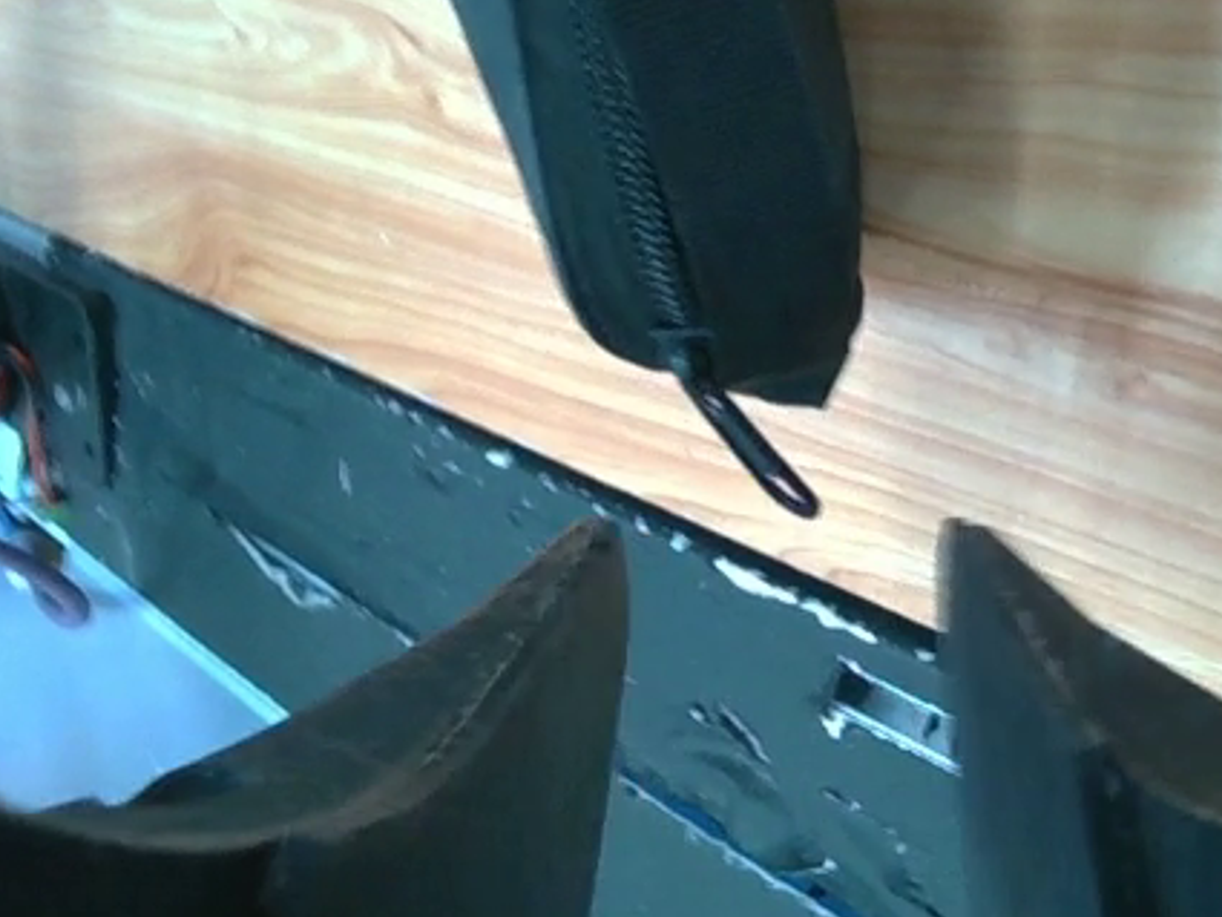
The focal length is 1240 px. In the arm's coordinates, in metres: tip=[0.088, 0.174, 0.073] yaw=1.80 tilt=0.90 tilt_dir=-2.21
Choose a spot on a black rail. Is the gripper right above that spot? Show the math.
Black rail: at (444, 544)
Spot straight below the gripper: (1017, 425)
Error right in the image ≈ -0.160 m
Error up in the image ≈ -0.056 m
Image right, in the arm's axes = (cos(yaw), sin(yaw)) = (cos(1.80), sin(1.80)) = (-0.227, 0.974)
Image up, in the arm's axes = (-sin(yaw), cos(yaw)) = (-0.974, -0.227)
Move = error right × image right + error up × image up = -0.160 × (-0.227, 0.974) + (-0.056) × (-0.974, -0.227) = (0.091, -0.143) m
New position = tip + move = (0.088, 0.174) + (0.091, -0.143) = (0.179, 0.031) m
Distance to move = √(0.091² + (-0.143)²) = 0.169 m
Lined up (within 0.02 m)? 0.169 ≥ 0.02, so no
